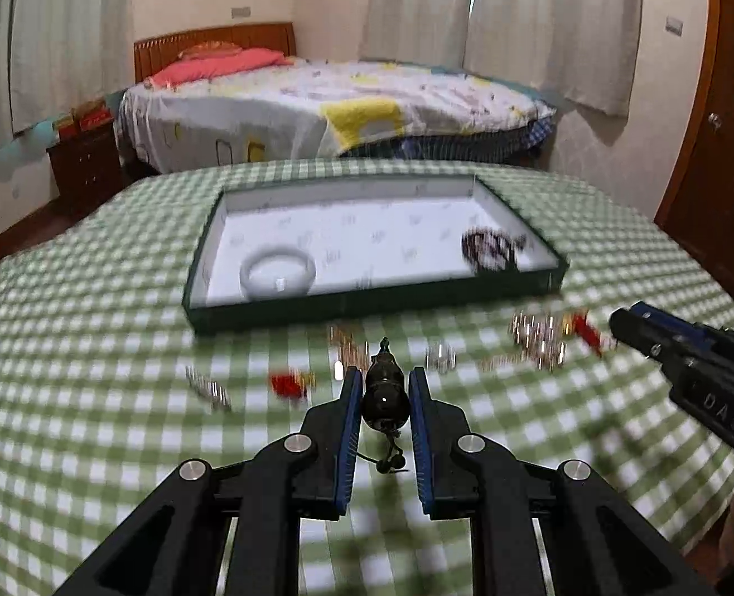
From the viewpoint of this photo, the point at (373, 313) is 26.6cm away.
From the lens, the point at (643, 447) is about 17.0cm away.
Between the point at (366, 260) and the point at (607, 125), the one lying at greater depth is the point at (607, 125).
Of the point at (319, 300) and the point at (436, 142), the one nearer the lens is the point at (319, 300).
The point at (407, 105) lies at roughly 70.4cm from the camera.
